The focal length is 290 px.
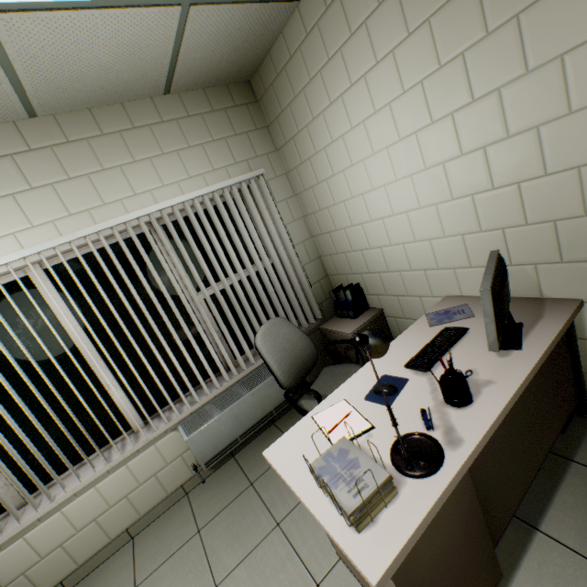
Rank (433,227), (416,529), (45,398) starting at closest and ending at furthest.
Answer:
(416,529), (433,227), (45,398)

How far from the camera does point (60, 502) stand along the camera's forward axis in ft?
7.22

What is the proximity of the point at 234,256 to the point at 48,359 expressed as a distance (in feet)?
5.66

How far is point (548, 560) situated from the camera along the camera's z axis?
4.59ft

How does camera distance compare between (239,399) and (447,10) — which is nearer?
(447,10)

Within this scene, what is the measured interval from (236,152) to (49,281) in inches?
77.9

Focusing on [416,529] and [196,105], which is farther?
[196,105]

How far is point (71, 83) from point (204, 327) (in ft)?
6.89

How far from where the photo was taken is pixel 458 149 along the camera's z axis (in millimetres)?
1797

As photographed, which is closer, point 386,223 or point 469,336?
point 469,336

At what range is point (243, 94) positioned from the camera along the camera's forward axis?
2955 millimetres

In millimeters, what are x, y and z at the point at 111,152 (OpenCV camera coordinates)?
(-1490, -1152, 2402)

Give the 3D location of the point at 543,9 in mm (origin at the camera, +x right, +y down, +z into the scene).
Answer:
(1089, -1237, 1279)

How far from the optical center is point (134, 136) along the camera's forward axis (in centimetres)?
248

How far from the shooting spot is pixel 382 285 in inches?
114

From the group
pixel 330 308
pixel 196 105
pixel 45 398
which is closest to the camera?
pixel 45 398

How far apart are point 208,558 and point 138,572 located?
61 centimetres

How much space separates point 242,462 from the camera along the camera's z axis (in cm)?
282

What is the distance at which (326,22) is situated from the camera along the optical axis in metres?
2.08

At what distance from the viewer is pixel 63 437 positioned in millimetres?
2426

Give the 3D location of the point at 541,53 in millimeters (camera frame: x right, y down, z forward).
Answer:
(1137, -1099, 1345)

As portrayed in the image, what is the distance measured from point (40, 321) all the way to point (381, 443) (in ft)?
8.70

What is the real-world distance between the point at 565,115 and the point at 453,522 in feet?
6.14
